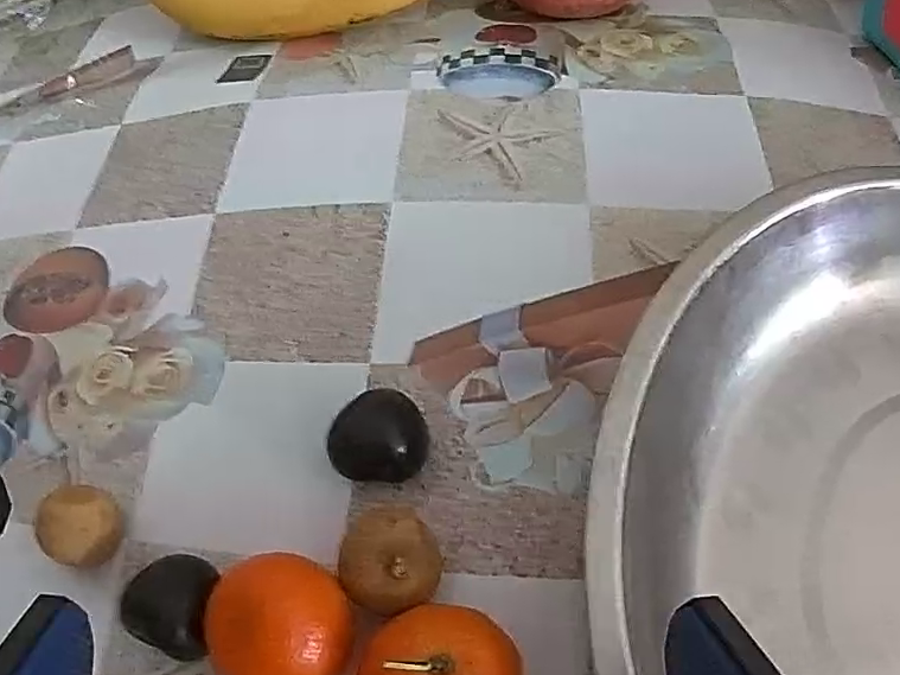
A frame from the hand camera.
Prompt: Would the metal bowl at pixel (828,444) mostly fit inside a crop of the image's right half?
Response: Yes

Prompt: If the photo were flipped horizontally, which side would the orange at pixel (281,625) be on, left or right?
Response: Right

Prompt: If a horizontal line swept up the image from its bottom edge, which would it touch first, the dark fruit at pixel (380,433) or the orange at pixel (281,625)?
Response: The orange

